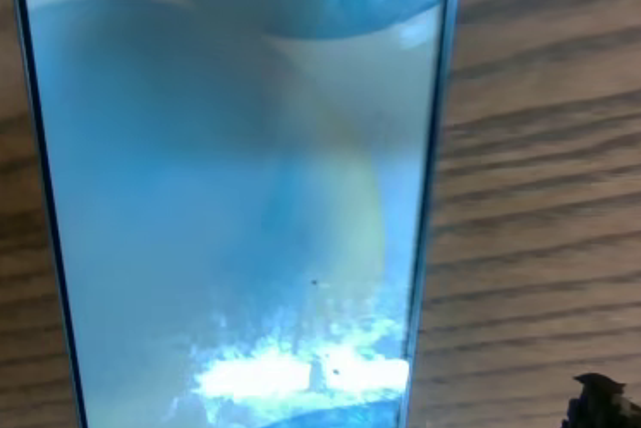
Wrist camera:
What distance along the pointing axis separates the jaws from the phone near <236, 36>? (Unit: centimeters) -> 2.9 centimeters.
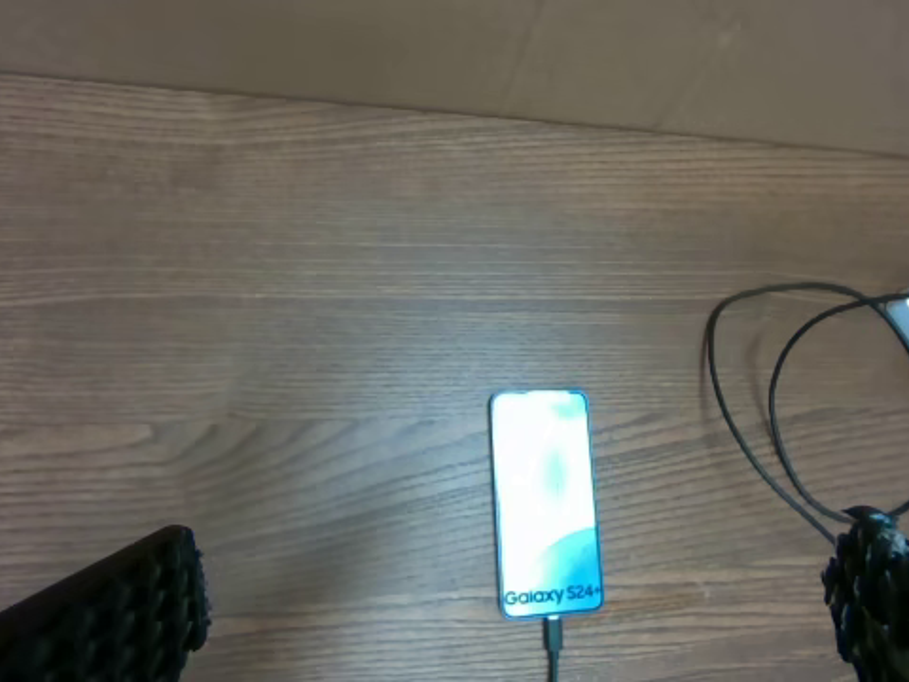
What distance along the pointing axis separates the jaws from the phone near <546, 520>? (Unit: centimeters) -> 27.1 centimeters.
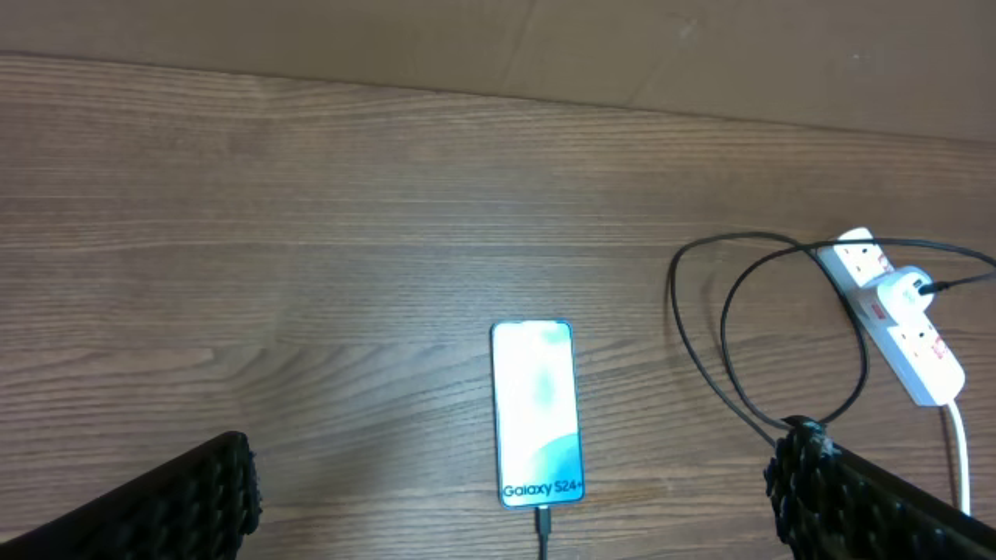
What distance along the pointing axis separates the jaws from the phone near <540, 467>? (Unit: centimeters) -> 25.0 centimeters.
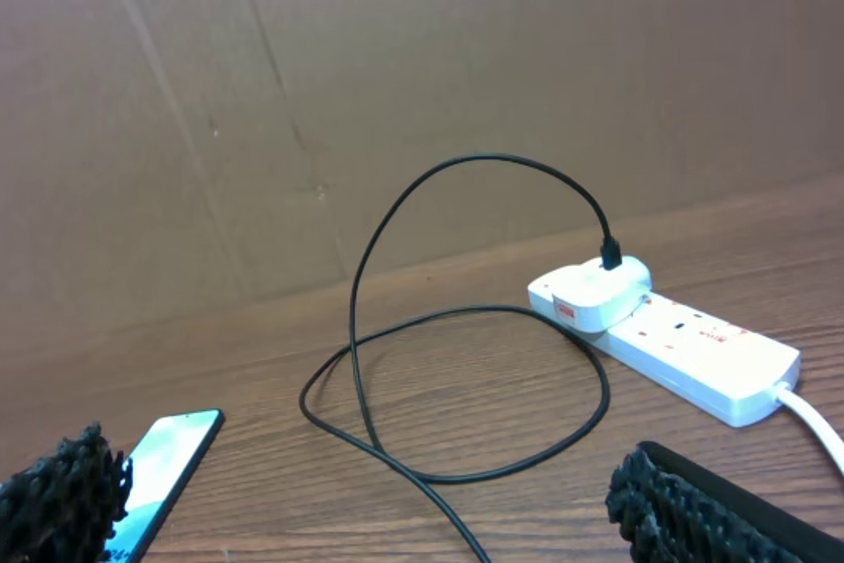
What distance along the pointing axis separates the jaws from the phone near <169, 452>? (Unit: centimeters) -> 25.5 centimeters.
